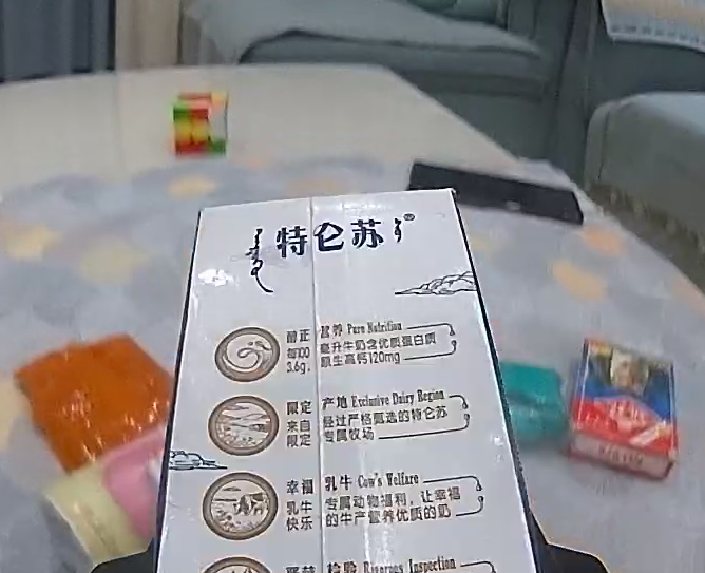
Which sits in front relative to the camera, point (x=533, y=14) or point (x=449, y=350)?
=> point (x=449, y=350)
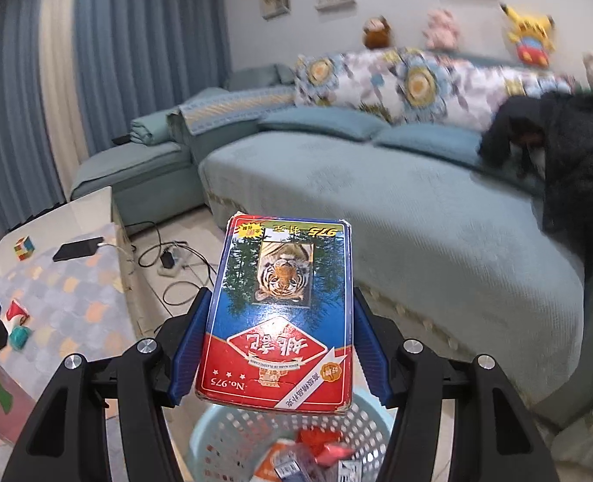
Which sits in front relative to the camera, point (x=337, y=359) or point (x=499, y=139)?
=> point (x=337, y=359)
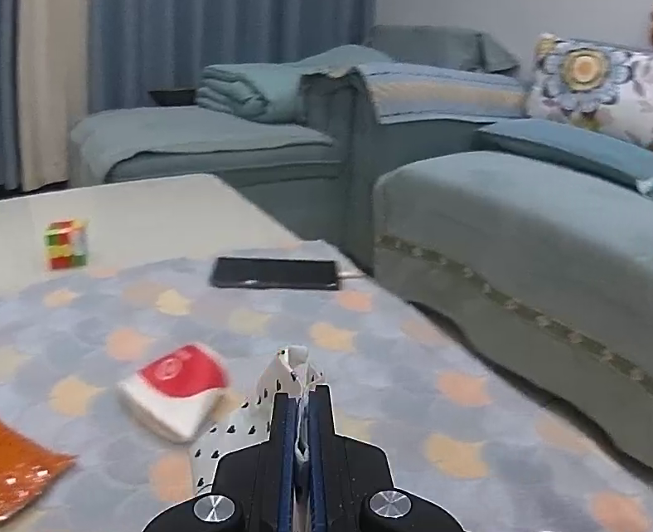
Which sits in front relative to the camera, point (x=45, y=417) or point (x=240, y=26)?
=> point (x=45, y=417)
